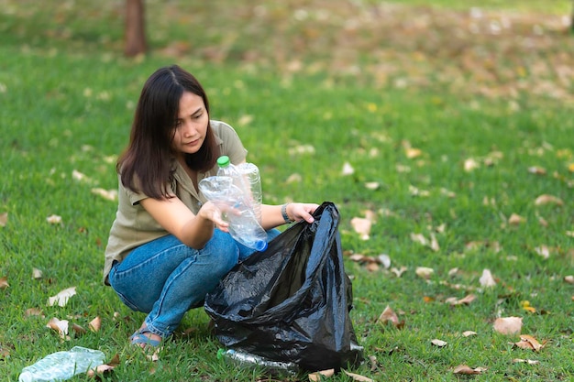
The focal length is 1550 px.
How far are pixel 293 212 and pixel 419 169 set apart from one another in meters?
5.43

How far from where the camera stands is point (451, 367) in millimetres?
6199

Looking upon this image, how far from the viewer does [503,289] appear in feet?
26.3

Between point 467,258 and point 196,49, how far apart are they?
405 inches

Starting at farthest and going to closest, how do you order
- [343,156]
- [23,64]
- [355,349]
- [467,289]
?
[23,64] → [343,156] → [467,289] → [355,349]

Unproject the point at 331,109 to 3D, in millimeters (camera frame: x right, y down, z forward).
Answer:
(405, -743, 14148)

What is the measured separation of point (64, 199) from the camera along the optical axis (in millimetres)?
9242

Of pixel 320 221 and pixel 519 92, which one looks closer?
pixel 320 221

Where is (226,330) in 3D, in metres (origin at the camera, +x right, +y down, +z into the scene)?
(-0.23, 0.52, 5.85)

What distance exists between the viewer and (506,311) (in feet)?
24.8

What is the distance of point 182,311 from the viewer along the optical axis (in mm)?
6121

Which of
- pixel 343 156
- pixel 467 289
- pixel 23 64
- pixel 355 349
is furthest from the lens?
pixel 23 64

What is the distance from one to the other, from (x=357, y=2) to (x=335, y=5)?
2.82ft

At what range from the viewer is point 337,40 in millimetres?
19687

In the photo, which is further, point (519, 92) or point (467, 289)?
point (519, 92)

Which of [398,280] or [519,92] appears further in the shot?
[519,92]

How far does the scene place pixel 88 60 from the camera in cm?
1641

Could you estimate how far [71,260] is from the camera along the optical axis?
7.73m

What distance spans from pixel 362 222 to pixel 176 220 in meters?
3.79

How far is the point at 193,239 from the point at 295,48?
528 inches

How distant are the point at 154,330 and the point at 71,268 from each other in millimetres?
1604

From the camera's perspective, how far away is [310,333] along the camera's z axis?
5551mm

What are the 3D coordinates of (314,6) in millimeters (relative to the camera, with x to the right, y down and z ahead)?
(406, -2673, 22531)
